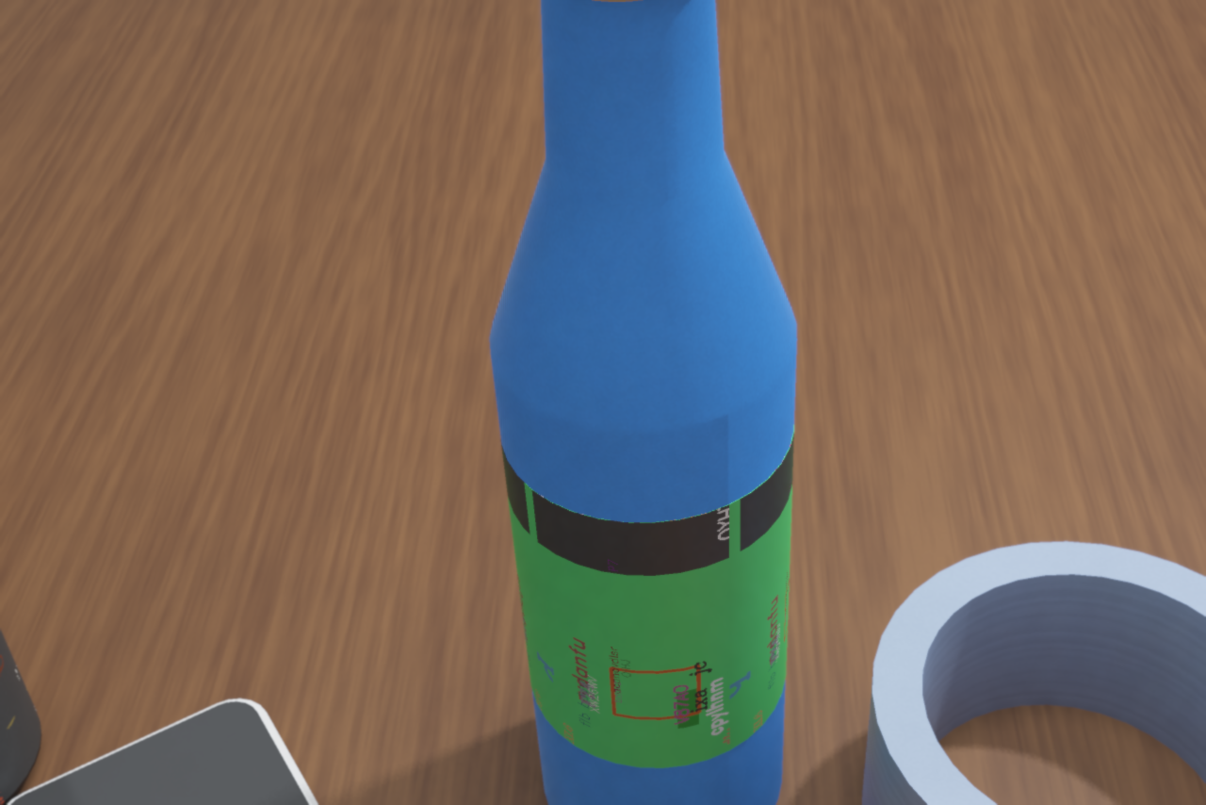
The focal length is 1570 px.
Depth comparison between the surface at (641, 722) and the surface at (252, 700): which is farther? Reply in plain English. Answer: Ranking the surface at (641, 722) and the surface at (252, 700) by depth, the farther comes out as the surface at (252, 700).
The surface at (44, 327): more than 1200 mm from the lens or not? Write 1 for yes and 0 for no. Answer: 0
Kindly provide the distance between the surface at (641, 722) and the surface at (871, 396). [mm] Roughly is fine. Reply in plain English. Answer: The real-world distance between the surface at (641, 722) and the surface at (871, 396) is approximately 197 mm.
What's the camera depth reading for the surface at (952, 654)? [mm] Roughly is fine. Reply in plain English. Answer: The distance from the camera to the surface at (952, 654) is 376 mm.
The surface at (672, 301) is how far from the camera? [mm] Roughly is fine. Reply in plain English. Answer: The surface at (672, 301) sits 276 mm from the camera.
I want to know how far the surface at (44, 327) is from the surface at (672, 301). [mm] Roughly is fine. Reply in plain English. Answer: Measured point to point, the surface at (44, 327) and the surface at (672, 301) are 349 mm apart.
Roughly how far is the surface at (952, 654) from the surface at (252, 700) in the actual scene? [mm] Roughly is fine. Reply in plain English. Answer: distance from the surface at (952, 654) to the surface at (252, 700) is roughly 183 mm
